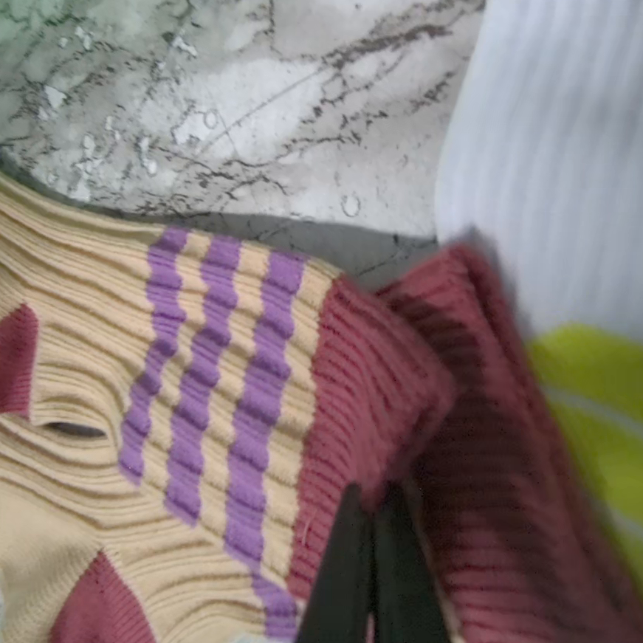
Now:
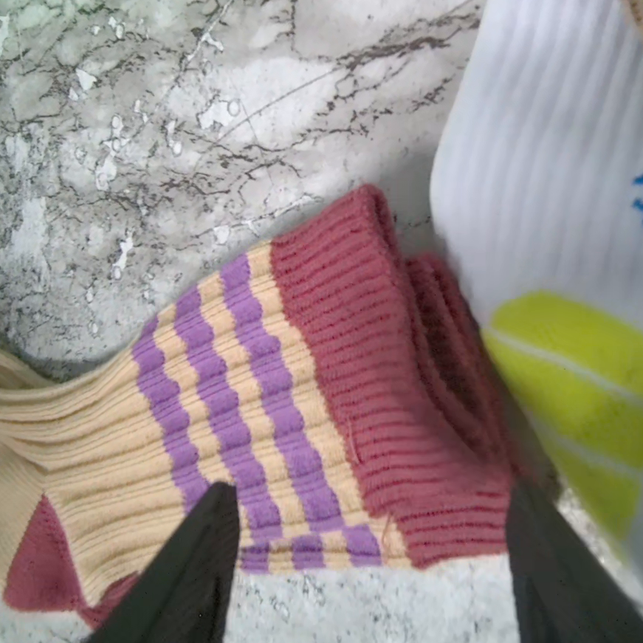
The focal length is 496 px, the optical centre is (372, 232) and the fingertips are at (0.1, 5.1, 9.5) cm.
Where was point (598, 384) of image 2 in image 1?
out of view
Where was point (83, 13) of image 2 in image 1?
[49, 25]
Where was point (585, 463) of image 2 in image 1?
[641, 544]
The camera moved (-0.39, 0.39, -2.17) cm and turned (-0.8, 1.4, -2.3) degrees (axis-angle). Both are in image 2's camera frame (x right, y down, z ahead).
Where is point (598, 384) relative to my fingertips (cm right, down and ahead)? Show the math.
Same point in image 1: out of view, so can't triangulate
Depth by eye ≈ 10.6 cm
Right of the camera ≈ 4.8 cm
Down from the camera ≈ 3.0 cm
From the fingertips = (right, down, depth) - fingertips = (4.8, 3.0, 10.6) - (0.1, 5.1, 9.5) = (4.7, -2.1, 1.1) cm
Between the fingers? no
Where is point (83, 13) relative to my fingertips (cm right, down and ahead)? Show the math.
Same point in image 1: (49, 25)
Lens distortion: small
With the camera's turn undone = (49, 25) rotated by (0.8, -1.4, 2.3) degrees = (38, 0)
Shift in x = 38 - 83 = -45 px
Pixels from centre = 38 - 372 = -334 px
Depth = (focal length × move right - pixels from centre × move ahead) / shift = (496 × (-0.39) - (-334) × (-2.17)) / (-45) = (-193.44 - 724.78) / (-45) = -918.22 / (-45) = 20.4 cm
Right of the camera ≈ -11.9 cm
Down from the camera ≈ -8.4 cm
From the fingertips = (right, down, depth) - fingertips = (-11.9, -8.4, 20.4) - (0.1, 5.1, 9.5) = (-12.0, -13.5, 10.9) cm
Between the fingers? no
